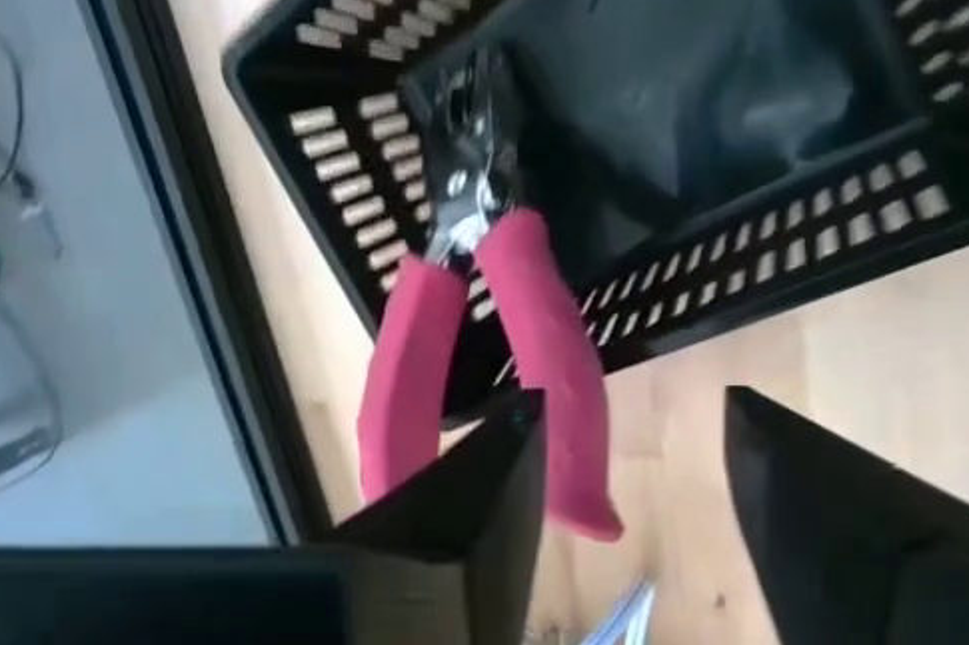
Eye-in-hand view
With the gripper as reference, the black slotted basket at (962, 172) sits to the right.
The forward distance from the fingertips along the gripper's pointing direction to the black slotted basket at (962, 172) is 4.3 cm.
